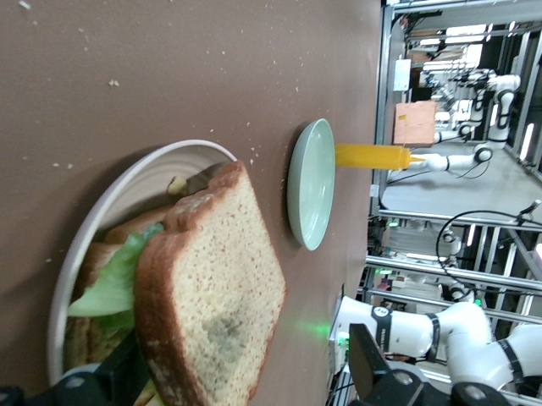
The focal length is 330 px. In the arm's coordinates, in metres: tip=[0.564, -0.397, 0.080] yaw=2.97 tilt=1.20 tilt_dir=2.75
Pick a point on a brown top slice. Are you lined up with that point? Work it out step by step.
Brown top slice: pixel (216, 288)
Where the gripper would land if lowered vertically: (228, 324)
Error right in the image ≈ -0.002 m
Error up in the image ≈ 0.022 m
Image right, in the arm's axes = (cos(yaw), sin(yaw)) = (cos(2.97), sin(2.97)) = (-0.985, 0.171)
Image up, in the arm's axes = (-sin(yaw), cos(yaw)) = (-0.171, -0.985)
Move = error right × image right + error up × image up = -0.002 × (-0.985, 0.171) + 0.022 × (-0.171, -0.985) = (-0.002, -0.022) m
New position = tip + move = (0.564, -0.397) + (-0.002, -0.022) = (0.562, -0.419) m
Distance to move = √((-0.002)² + (-0.022)²) = 0.022 m
Lined up (within 0.02 m)? 0.022 ≥ 0.02, so no
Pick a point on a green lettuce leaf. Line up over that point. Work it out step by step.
Green lettuce leaf: pixel (115, 275)
Where the gripper would land if lowered vertically: (228, 324)
Error right in the image ≈ -0.031 m
Error up in the image ≈ 0.037 m
Image right, in the arm's axes = (cos(yaw), sin(yaw)) = (cos(2.97), sin(2.97)) = (-0.985, 0.171)
Image up, in the arm's axes = (-sin(yaw), cos(yaw)) = (-0.171, -0.985)
Move = error right × image right + error up × image up = -0.031 × (-0.985, 0.171) + 0.037 × (-0.171, -0.985) = (0.024, -0.042) m
New position = tip + move = (0.564, -0.397) + (0.024, -0.042) = (0.588, -0.439) m
Distance to move = √(0.024² + (-0.042)²) = 0.048 m
Already lined up (within 0.02 m)? 0.048 ≥ 0.02, so no
